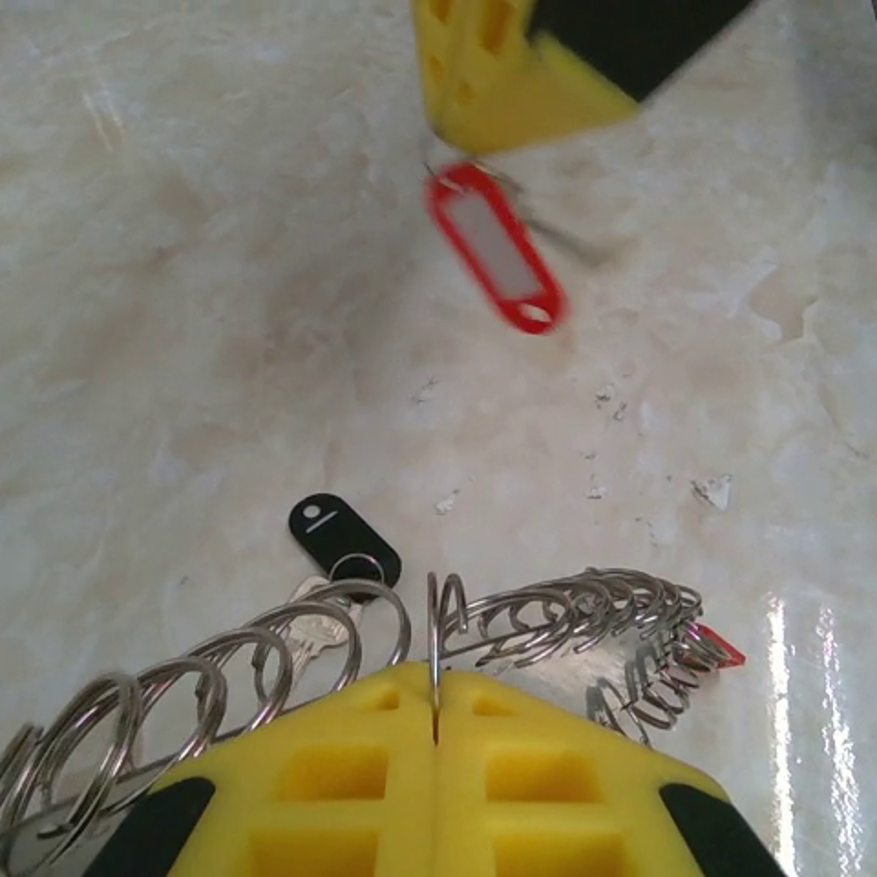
Is the red tag at (733, 653) less than 10 cm from where the fingers end?
=> No.
